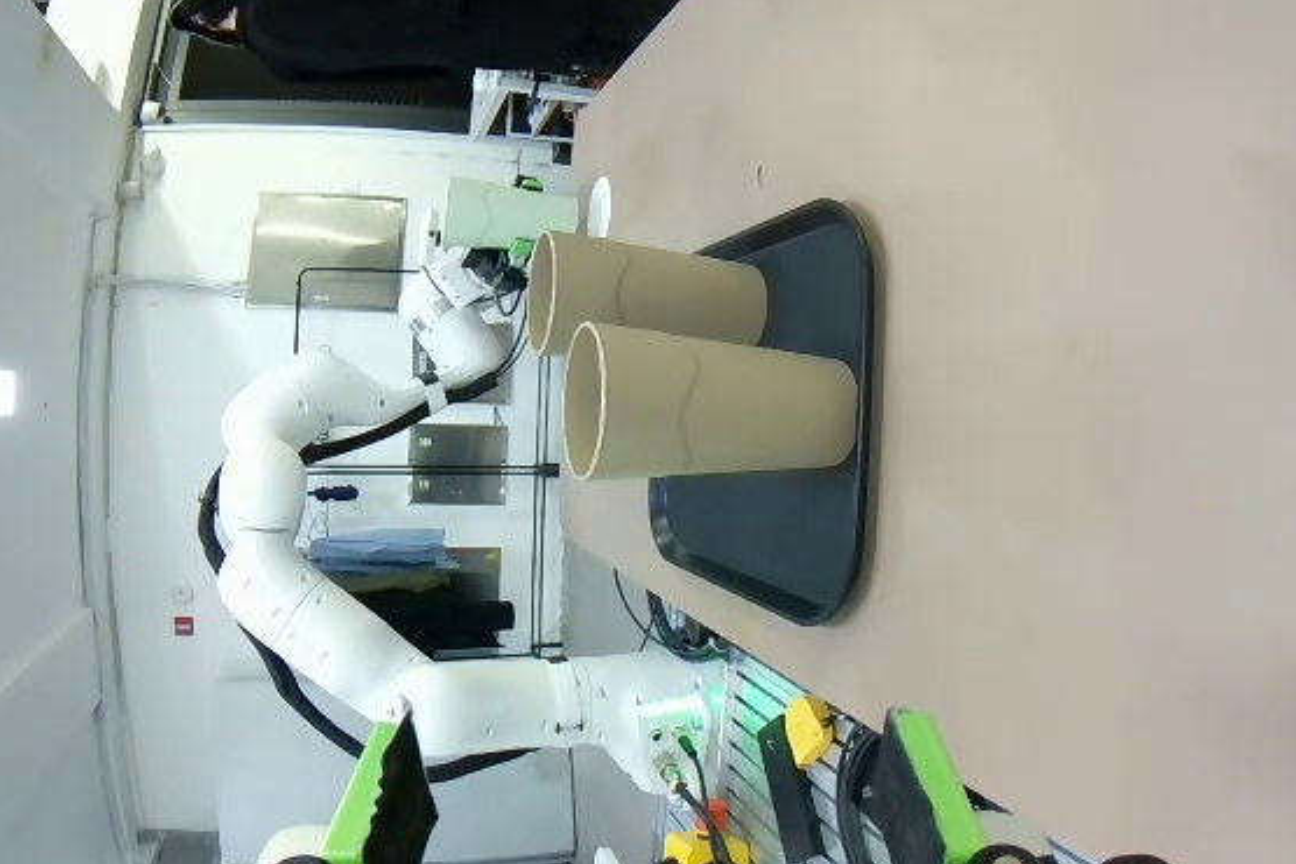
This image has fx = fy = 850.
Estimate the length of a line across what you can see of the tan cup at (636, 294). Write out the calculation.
Real size ≈ 17.1 cm
Edges: (527, 294), (765, 294)
Size in pixels = 765 − 527 = 238 px
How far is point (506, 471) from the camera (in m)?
4.401
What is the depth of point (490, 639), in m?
4.216
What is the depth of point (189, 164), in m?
3.896
